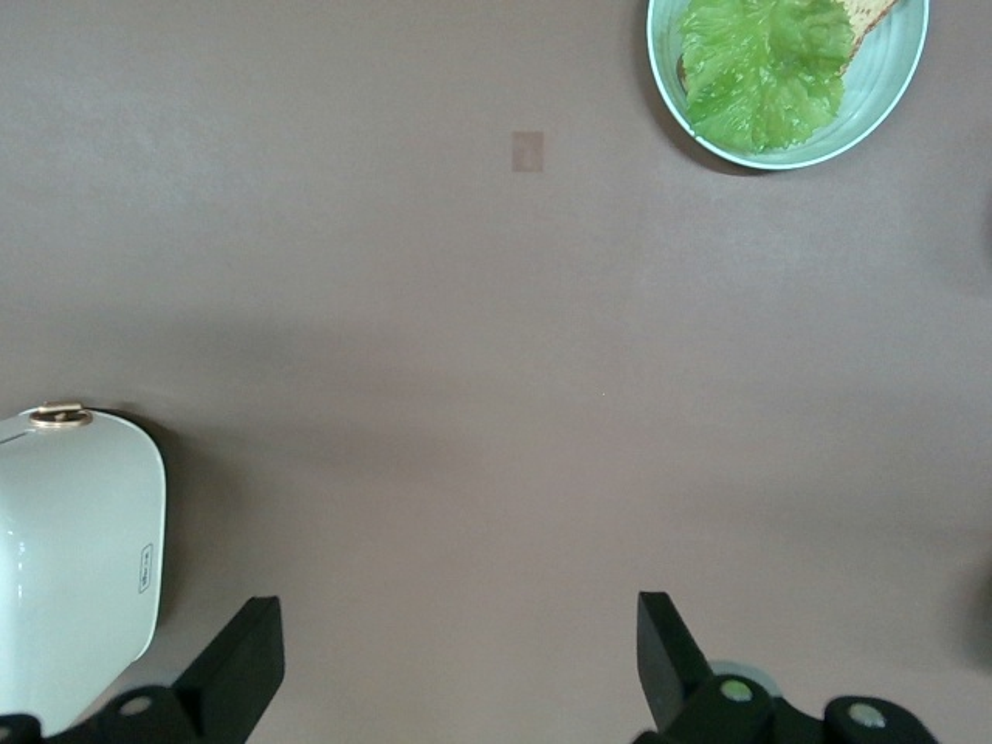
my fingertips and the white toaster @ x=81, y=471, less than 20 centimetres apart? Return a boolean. false
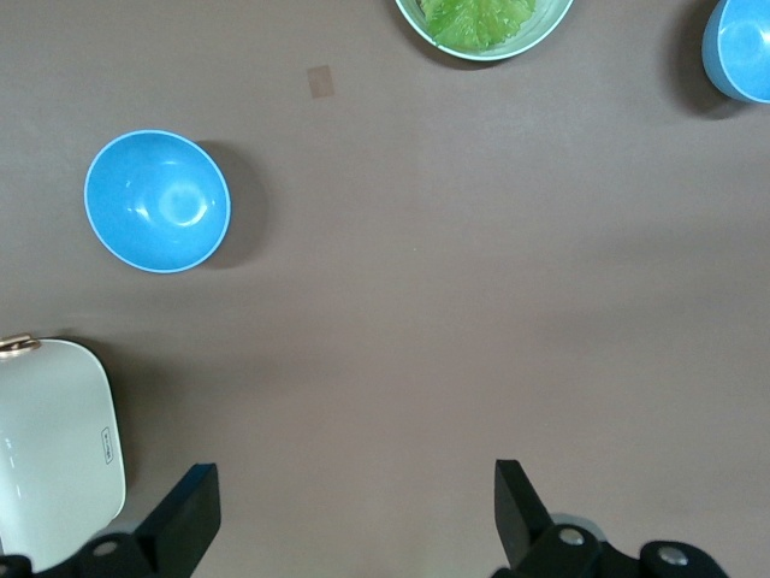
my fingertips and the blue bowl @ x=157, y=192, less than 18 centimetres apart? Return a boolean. false
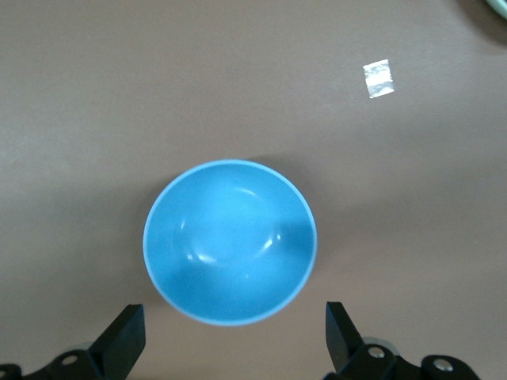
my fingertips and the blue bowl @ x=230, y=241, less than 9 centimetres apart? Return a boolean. false
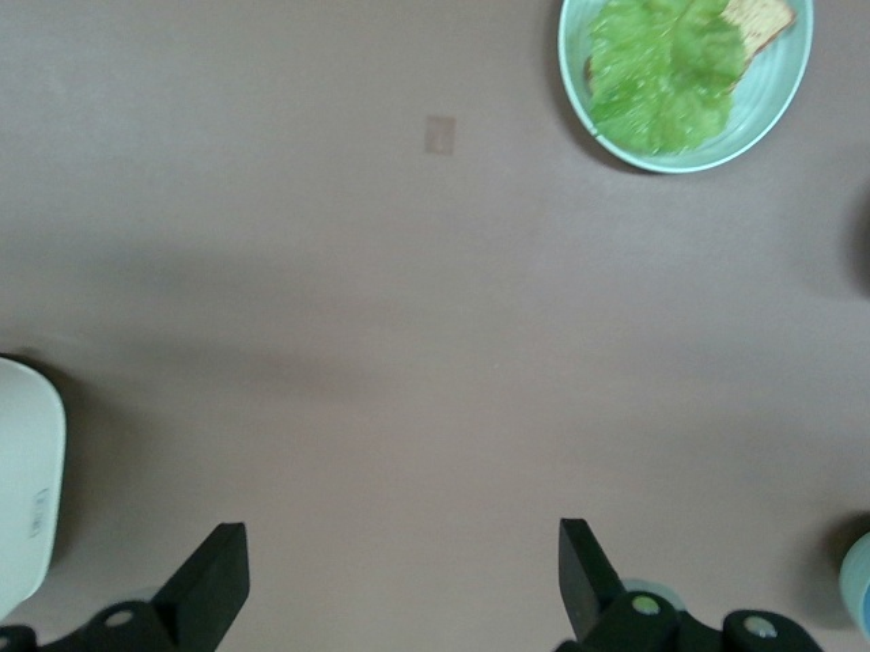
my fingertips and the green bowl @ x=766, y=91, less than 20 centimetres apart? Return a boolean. false
